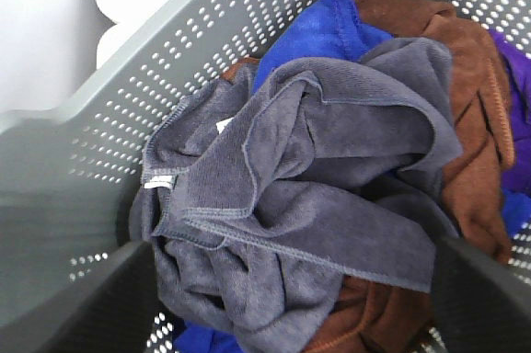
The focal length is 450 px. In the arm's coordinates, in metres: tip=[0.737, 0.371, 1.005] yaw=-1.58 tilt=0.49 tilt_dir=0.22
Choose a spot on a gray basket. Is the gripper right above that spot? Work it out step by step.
Gray basket: at (70, 156)
Spot straight below the gripper: (320, 231)
Error right in the image ≈ -0.156 m
Error up in the image ≈ 0.048 m
Image right, in the arm's axes = (cos(yaw), sin(yaw)) = (cos(-1.58), sin(-1.58)) = (-0.009, -1.000)
Image up, in the arm's axes = (-sin(yaw), cos(yaw)) = (1.000, -0.009)
Move = error right · image right + error up · image up = -0.156 · (-0.009, -1.000) + 0.048 · (1.000, -0.009) = (0.049, 0.156) m
Goal = tip + move = (0.737, 0.371) + (0.049, 0.156) = (0.786, 0.527) m
Length of the move = √(0.049² + 0.156²) = 0.164 m
Lined up (within 0.02 m)? 0.164 ≥ 0.02, so no
